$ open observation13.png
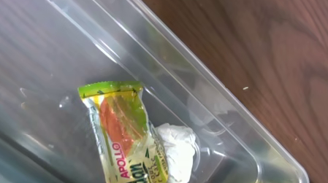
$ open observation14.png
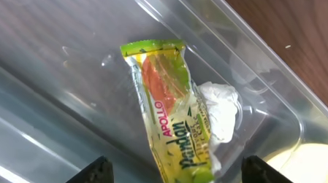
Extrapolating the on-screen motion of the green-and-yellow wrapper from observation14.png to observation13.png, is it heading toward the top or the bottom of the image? the bottom
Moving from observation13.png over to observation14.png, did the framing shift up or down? down
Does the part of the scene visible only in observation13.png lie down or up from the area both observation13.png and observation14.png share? up
